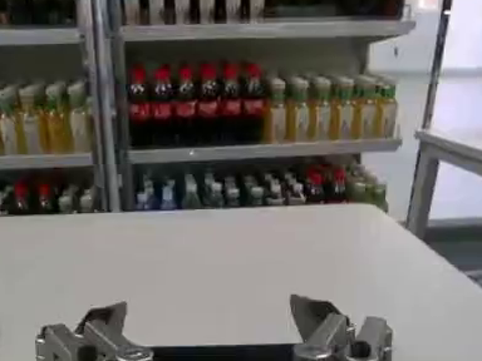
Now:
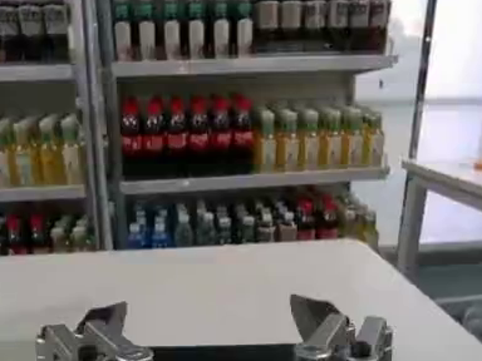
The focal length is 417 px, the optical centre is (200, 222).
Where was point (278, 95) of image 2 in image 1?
[289, 63]
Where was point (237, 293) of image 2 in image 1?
[249, 253]
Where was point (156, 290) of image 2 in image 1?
[166, 248]
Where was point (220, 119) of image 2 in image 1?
[230, 87]
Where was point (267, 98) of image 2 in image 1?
[279, 65]
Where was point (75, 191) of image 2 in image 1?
[83, 159]
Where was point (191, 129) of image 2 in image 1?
[200, 97]
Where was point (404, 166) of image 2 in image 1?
[418, 136]
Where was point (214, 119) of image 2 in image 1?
[223, 87]
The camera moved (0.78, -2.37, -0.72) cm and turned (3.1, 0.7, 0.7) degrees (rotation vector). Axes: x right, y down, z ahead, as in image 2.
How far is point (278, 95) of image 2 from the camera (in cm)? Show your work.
In image 1: (289, 63)
Lens distortion: small
With the camera's turn undone = (289, 63) rotated by (-3.1, -0.7, -0.7) degrees = (280, 88)
Disparity in y = 88 - 95 = -7 px, too small to triangulate
Depth ≈ 160.9 cm
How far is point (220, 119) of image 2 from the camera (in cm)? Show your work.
In image 1: (230, 87)
Lens distortion: small
With the camera's turn undone = (230, 87) rotated by (-3.1, -0.7, -0.7) degrees = (223, 111)
Disparity in y = 111 - 119 = -8 px, too small to triangulate
Depth ≈ 131.6 cm
